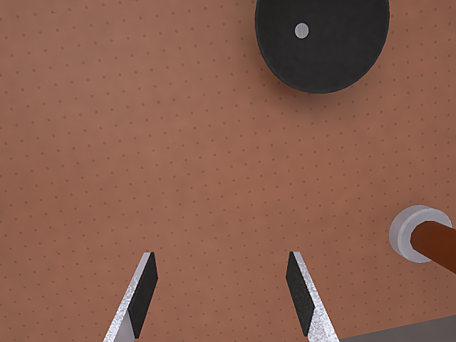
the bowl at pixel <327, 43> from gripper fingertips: 31.3 centimetres
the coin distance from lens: 28.5 centimetres
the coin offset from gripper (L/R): right by 10.6 centimetres
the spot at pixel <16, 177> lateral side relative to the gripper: left
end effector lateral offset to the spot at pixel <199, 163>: left by 3.4 centimetres
